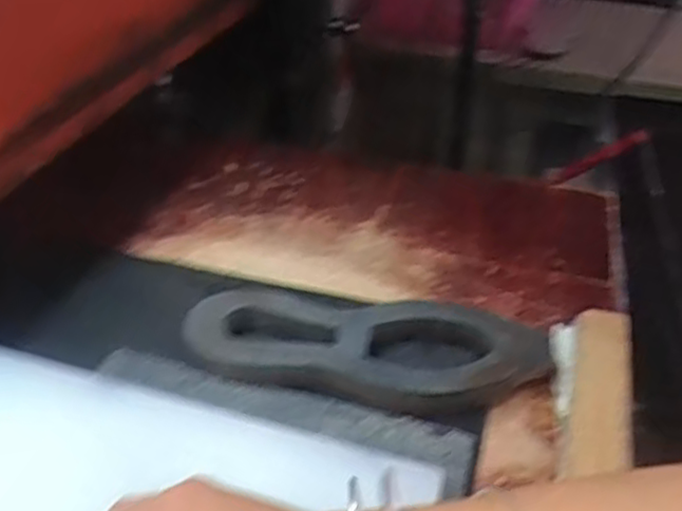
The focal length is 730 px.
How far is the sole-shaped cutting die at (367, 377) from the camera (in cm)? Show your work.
Edges: (183, 340), (553, 368)
Real span ~ 26.1 cm
Span in the image = sqrt((553 - 183)**2 + (368 - 340)**2) = 371 px
Distance = focal length * real span / span in the image = 730 * 26.1 / 371 = 51.4 cm
